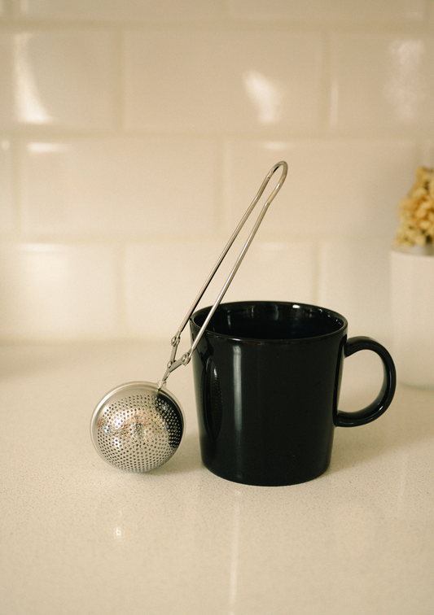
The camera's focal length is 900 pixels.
For my lab report, what is the width of the black mug at 275,389? No need to be exact. -> approximately 96 mm
Give an estimate of the distance between the metal loop at 232,272 and the white subway tile at 223,80. No need to be exact. -> approximately 242 mm
Give me the longest visible dimension of the metal loop at 232,272. No need to be exact. -> approximately 136 mm
Bigger object, the white subway tile at 223,80 or the tea strainer at 151,405? answer pls -> the tea strainer
Which one is closer up, the white subway tile at 223,80 or the tea strainer at 151,405? -> the tea strainer
How far does the tea strainer at 151,405 sit from the black mug at 275,389? No need to be exact. -> approximately 65 mm
